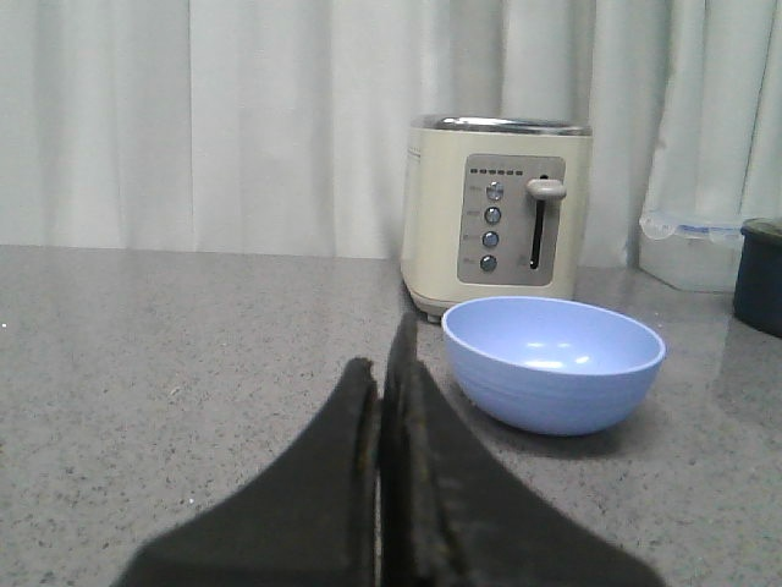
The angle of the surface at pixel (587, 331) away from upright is 21 degrees.
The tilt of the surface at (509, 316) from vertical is 25 degrees.
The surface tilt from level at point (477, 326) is 66 degrees.
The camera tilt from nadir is 73 degrees.
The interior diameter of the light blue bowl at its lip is 5.1 inches.
